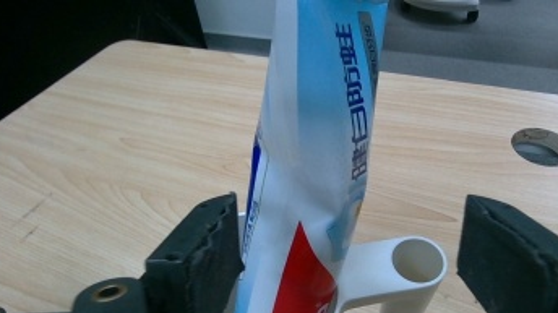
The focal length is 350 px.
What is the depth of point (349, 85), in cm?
7.6
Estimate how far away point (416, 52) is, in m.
1.530
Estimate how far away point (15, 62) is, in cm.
106.1
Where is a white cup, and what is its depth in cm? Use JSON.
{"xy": [394, 268], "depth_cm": 13.3}
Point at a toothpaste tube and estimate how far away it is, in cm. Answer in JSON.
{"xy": [310, 150], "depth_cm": 7.9}
